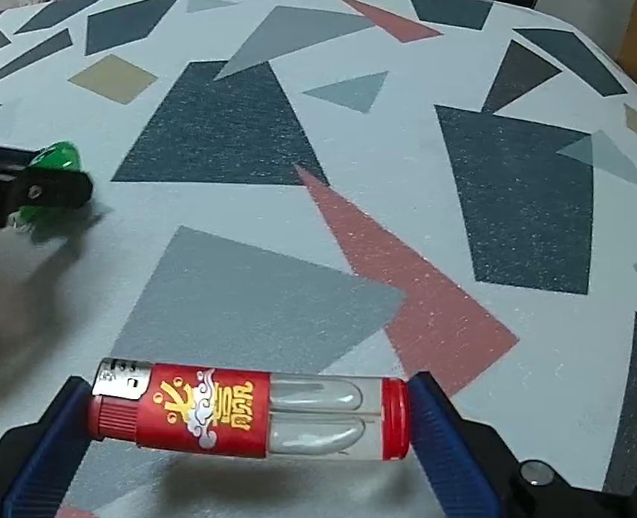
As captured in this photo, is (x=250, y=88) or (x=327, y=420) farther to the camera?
(x=250, y=88)

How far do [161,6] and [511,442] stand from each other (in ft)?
1.587

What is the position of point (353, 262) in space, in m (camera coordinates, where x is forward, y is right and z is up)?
(0.200, 0.016, -0.002)

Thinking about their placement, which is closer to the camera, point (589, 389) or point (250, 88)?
point (589, 389)

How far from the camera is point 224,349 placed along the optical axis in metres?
0.172

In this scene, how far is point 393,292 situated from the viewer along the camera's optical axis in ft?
0.626

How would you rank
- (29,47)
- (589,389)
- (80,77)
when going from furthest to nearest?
1. (29,47)
2. (80,77)
3. (589,389)

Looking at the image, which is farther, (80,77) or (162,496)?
(80,77)

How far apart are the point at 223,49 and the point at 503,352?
29.9 cm

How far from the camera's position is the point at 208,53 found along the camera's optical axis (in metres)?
0.327

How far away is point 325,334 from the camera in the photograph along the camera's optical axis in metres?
0.178

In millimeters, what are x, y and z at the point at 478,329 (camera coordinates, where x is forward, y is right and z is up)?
(180, 67, -29)

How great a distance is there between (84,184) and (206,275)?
7.8cm

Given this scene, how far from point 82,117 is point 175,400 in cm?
25.0

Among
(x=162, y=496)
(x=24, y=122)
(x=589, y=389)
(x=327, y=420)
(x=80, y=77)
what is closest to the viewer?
(x=327, y=420)

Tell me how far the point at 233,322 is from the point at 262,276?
0.025 meters

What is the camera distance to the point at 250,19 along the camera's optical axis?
0.373m

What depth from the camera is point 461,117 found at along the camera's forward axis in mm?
275

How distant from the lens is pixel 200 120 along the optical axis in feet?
0.877

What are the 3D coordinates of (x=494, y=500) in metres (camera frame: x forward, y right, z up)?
(0.067, 0.032, -0.041)

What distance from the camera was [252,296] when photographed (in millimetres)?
188

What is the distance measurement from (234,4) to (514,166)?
32.0cm

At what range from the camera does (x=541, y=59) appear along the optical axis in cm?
34.9
